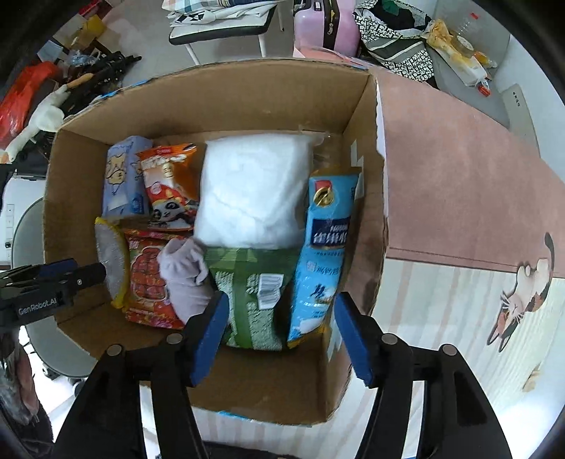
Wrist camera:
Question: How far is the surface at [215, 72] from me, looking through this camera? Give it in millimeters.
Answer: 114

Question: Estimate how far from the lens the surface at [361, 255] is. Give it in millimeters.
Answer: 130

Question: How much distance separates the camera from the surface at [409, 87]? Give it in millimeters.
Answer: 190

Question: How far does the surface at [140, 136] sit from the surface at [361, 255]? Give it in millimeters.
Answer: 251

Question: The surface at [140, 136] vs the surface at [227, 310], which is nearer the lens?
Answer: surface at [227, 310]

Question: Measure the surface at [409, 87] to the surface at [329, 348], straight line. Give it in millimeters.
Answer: 314

